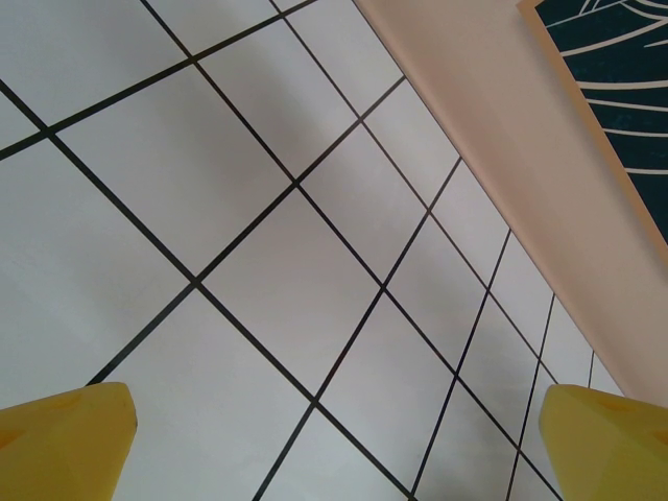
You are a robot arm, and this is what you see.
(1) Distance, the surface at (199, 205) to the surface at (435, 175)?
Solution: 23.7 centimeters.
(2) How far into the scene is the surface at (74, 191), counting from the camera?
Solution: 19.6 centimeters.
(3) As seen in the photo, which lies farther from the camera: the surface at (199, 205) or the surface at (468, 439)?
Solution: The surface at (468, 439).
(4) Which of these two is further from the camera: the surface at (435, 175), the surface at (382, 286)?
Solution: The surface at (435, 175).
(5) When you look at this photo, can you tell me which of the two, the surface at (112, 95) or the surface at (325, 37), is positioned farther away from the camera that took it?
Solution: The surface at (325, 37).
